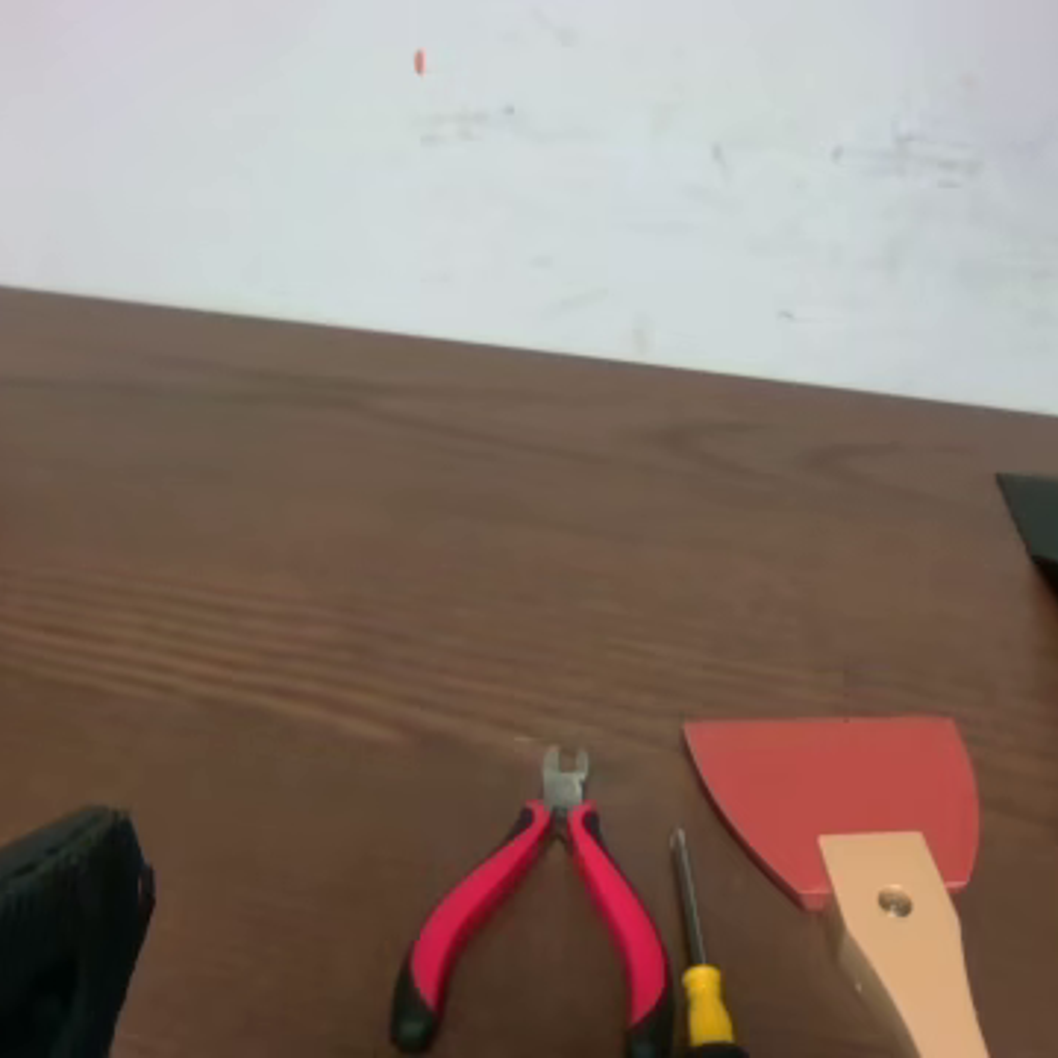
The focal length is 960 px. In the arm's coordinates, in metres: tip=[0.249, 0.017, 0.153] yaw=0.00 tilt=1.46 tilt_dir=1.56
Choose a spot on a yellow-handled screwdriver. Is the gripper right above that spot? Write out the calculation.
Yellow-handled screwdriver: pixel (709, 1003)
Spot straight below the gripper: below the image
Error right in the image ≈ 0.037 m
Error up in the image ≈ 0.081 m
Image right, in the arm's axes = (cos(yaw), sin(yaw)) = (cos(0.00), sin(0.00)) = (1.000, 0.000)
Image up, in the arm's axes = (-sin(yaw), cos(yaw)) = (0.000, 1.000)
Move = error right * image right + error up * image up = 0.037 * (1.000, 0.000) + 0.081 * (0.000, 1.000) = (0.037, 0.081) m
Target = tip + move = (0.249, 0.017) + (0.037, 0.081) = (0.286, 0.098) m
Length of the move = sqrt(0.037^2 + 0.081^2) = 0.089 m
Lined up (within 0.02 m)? 0.089 >= 0.02, so no
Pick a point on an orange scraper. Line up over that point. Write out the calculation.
Orange scraper: pixel (847, 803)
Spot straight below the gripper: below the image
Error right in the image ≈ 0.086 m
Error up in the image ≈ 0.150 m
Image right, in the arm's axes = (cos(yaw), sin(yaw)) = (cos(0.00), sin(0.00)) = (1.000, 0.000)
Image up, in the arm's axes = (-sin(yaw), cos(yaw)) = (0.000, 1.000)
Move = error right * image right + error up * image up = 0.086 * (1.000, 0.000) + 0.150 * (0.000, 1.000) = (0.086, 0.150) m
Target = tip + move = (0.249, 0.017) + (0.086, 0.150) = (0.335, 0.167) m
Length of the move = sqrt(0.086^2 + 0.150^2) = 0.173 m
Already lined up (within 0.02 m)? 0.173 >= 0.02, so no
